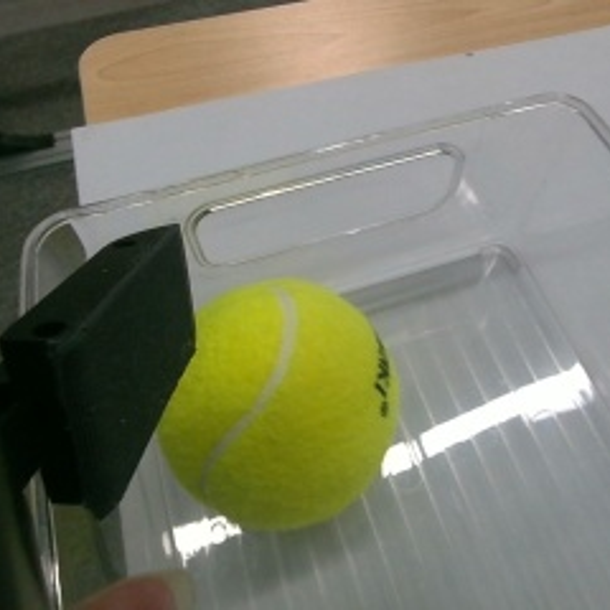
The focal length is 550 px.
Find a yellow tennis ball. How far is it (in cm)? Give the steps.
Position in the image: (280, 402)
Edges: (243, 524), (325, 288)
Size in pixels = sqrt((325 - 243)^2 + (524 - 288)^2) = 250 px
Physical size ≈ 6.4 cm
Distance = focal length * physical size / size in pixels = 550 * 6.4 / 250 = 14.1 cm
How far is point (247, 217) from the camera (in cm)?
22.8
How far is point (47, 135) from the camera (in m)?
1.18
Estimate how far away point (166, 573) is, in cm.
16.3
